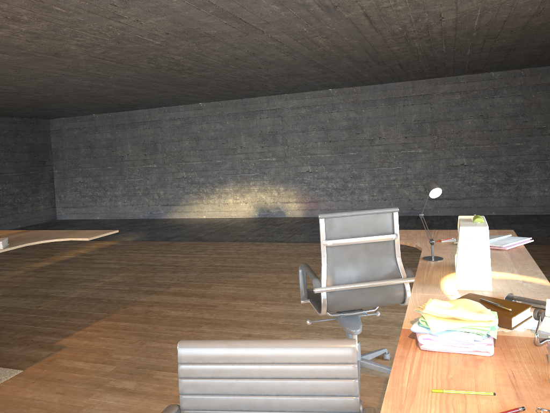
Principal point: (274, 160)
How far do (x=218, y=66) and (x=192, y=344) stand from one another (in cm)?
533

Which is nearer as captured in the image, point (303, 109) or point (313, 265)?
point (313, 265)

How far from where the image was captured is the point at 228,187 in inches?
415

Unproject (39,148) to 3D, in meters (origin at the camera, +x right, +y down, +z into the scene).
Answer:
(-5.90, -0.29, 11.88)

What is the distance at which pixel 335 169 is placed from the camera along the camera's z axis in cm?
968

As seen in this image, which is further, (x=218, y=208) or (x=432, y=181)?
(x=218, y=208)

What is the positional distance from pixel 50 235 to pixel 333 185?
20.9ft

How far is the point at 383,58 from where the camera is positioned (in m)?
6.47

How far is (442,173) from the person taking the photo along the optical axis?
8.96 m

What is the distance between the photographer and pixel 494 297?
72.9 inches

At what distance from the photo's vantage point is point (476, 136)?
8.73 m

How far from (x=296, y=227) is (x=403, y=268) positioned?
6.21 meters

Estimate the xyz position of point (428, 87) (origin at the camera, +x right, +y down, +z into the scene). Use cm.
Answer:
(292, -138, 898)

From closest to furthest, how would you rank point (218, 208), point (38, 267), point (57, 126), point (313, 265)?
point (313, 265)
point (38, 267)
point (218, 208)
point (57, 126)

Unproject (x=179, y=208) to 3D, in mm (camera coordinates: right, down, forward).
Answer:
(-2211, 1124, 10997)

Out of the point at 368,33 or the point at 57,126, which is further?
the point at 57,126

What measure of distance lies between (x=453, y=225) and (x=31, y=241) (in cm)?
642

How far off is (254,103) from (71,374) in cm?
768

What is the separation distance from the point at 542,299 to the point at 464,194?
749 cm

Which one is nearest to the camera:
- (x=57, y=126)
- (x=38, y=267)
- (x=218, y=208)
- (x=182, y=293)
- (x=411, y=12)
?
(x=411, y=12)

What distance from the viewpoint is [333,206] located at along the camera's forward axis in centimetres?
972

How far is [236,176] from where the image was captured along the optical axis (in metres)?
10.5

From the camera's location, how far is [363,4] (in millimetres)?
3924
